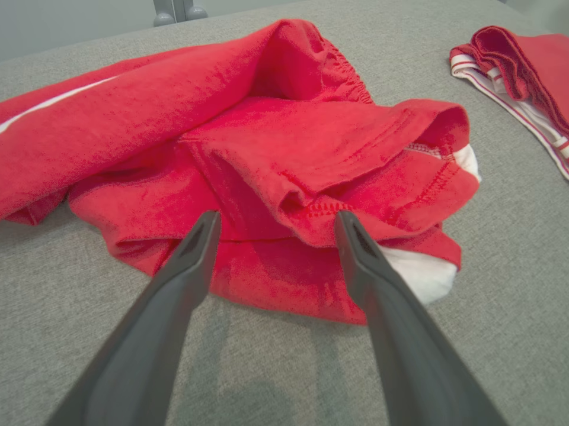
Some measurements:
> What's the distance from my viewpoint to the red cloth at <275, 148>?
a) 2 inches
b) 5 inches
b
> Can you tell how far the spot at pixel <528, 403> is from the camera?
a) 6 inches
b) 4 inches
a
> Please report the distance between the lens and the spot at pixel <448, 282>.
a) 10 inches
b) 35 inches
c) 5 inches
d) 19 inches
c
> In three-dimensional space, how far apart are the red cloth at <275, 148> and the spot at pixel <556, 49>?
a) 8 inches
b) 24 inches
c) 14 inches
c
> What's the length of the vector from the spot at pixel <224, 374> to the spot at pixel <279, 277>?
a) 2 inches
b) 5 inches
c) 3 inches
a
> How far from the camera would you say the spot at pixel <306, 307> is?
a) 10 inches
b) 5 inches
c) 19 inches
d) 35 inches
b
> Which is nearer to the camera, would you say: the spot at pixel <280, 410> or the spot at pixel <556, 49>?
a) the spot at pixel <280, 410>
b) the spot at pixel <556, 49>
a
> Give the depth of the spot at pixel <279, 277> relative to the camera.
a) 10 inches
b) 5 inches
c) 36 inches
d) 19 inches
b
